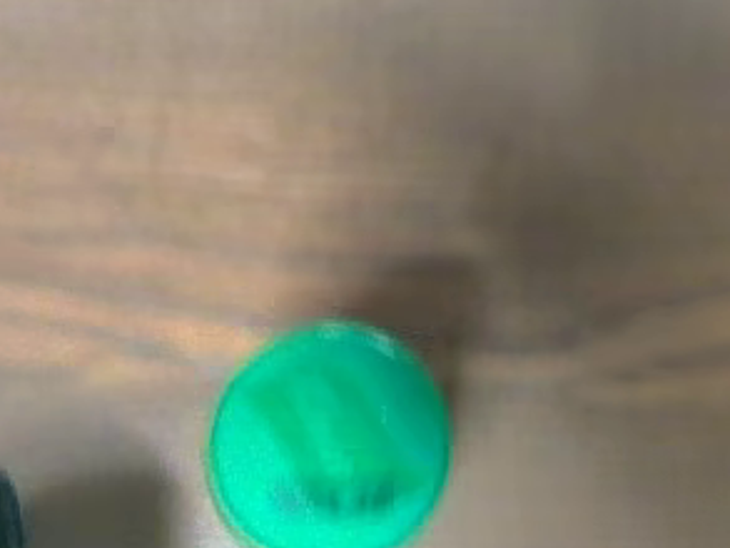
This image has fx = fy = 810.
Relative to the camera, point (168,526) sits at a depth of 0.30m.
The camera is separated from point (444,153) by 0.33m.
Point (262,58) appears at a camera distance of 0.34m.
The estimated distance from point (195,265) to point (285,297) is 0.04m.
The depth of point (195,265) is 0.32m.
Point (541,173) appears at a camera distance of 0.33m.
